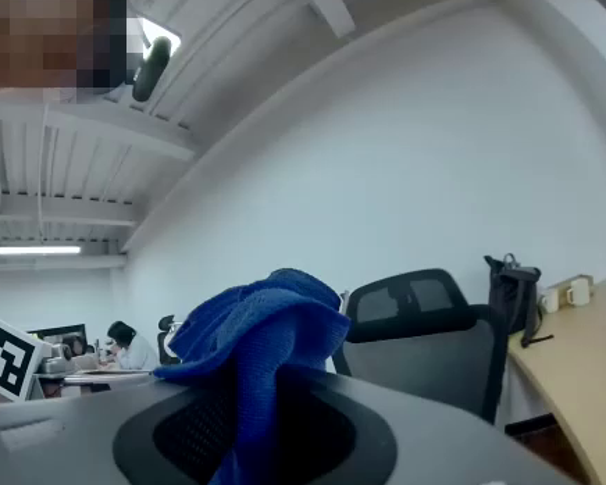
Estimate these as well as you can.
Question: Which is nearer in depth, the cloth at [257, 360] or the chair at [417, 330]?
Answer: the cloth

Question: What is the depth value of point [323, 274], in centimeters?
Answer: 121 cm

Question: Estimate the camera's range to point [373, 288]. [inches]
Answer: 22 in

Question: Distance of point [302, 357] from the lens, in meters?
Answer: 0.10 m

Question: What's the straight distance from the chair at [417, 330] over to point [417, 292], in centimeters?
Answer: 10 cm

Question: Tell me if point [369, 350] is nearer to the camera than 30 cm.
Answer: no

